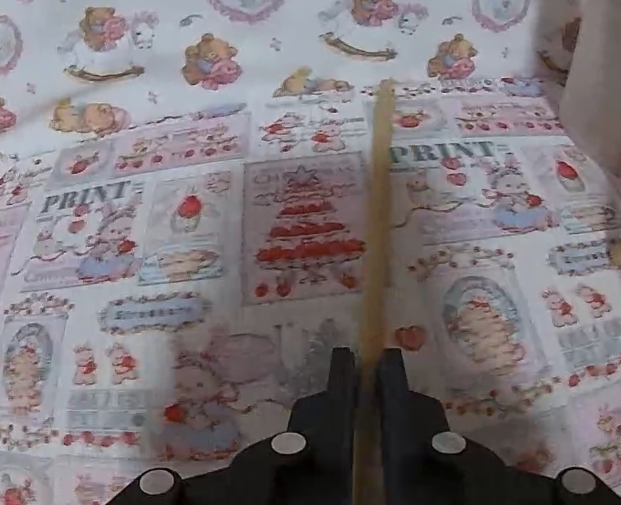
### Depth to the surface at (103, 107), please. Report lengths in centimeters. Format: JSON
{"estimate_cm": 20.5}

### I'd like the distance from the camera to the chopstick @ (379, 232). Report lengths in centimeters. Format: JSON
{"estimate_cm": 16.2}

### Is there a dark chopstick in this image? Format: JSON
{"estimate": false}

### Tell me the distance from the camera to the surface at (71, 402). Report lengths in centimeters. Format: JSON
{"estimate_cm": 13.0}

